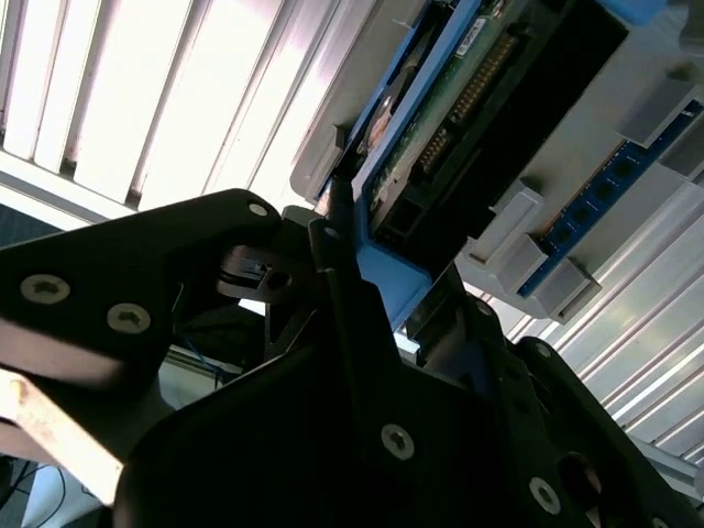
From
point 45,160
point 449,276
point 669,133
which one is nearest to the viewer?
point 449,276

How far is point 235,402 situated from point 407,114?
99 millimetres

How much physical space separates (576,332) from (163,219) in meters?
0.32

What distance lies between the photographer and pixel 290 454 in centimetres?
6.2

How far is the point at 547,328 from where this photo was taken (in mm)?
323

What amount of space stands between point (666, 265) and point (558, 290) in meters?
0.08

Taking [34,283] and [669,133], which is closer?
[34,283]

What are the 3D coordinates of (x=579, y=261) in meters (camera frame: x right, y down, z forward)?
(0.151, 0.000, 0.285)

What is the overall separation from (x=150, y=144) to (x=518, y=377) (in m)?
0.24

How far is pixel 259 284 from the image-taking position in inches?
4.18

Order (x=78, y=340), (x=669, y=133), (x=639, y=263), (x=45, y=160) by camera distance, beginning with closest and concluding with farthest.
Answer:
(x=78, y=340)
(x=669, y=133)
(x=45, y=160)
(x=639, y=263)

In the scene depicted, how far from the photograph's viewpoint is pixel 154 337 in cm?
6.6

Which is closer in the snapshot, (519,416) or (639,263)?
(519,416)

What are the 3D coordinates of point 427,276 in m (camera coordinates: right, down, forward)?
(0.021, 0.004, 0.119)

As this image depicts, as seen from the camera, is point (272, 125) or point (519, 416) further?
point (272, 125)

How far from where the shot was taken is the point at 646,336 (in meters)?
0.33

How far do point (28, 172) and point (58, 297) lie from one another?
0.25 m

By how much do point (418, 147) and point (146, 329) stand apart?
78 millimetres

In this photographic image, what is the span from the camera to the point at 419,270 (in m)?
0.12

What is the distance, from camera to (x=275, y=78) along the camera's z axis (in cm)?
23.4

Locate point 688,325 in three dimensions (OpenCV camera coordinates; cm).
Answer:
(25.2, 4.7, 32.2)

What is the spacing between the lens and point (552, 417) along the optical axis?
9.9 cm

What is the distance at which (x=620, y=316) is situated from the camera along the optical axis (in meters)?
0.32
